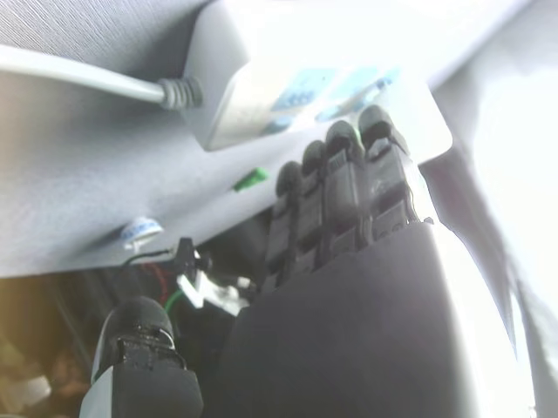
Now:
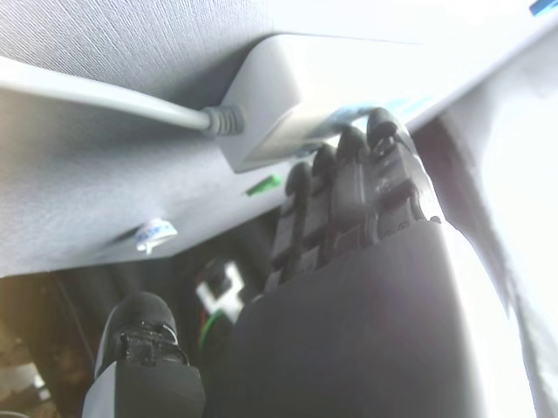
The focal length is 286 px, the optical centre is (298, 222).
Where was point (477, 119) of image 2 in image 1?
[464, 103]
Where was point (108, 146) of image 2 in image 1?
[66, 133]
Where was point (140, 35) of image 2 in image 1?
[69, 8]
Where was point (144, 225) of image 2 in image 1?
[129, 223]
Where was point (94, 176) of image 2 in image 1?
[60, 166]
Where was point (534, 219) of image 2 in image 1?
[529, 200]
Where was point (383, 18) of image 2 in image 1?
out of view
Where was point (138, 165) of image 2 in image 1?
[104, 155]
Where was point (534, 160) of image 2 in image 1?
[524, 140]
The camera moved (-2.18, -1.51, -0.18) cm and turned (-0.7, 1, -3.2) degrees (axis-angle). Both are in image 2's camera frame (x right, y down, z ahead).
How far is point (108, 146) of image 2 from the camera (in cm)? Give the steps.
In image 1: (66, 133)
Lens distortion: small
Corrected for the turn = (66, 133) rotated by (0.7, -1, 3.2) degrees = (62, 115)
Parallax in x = 62 - 108 = -46 px
Pixels from centre = 62 - 298 = -236 px
Depth = (focal length · move right - pixels from centre · move ahead) / parallax = (286 · (-2.18) - (-236) · (-0.18)) / (-46) = (-623.48 - 42.48) / (-46) = -665.96 / (-46) = 14.5 cm
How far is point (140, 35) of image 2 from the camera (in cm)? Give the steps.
In image 1: (69, 8)
Lens distortion: too large to triangulate
Depth by eye ≈ 8.9 cm
